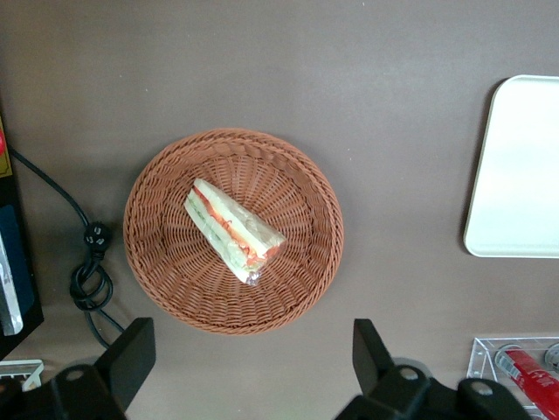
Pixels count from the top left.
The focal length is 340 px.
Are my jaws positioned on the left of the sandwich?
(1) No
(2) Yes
(1) No
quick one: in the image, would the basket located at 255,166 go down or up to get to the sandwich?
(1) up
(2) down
(2) down
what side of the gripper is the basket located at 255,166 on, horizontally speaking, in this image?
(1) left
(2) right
(1) left
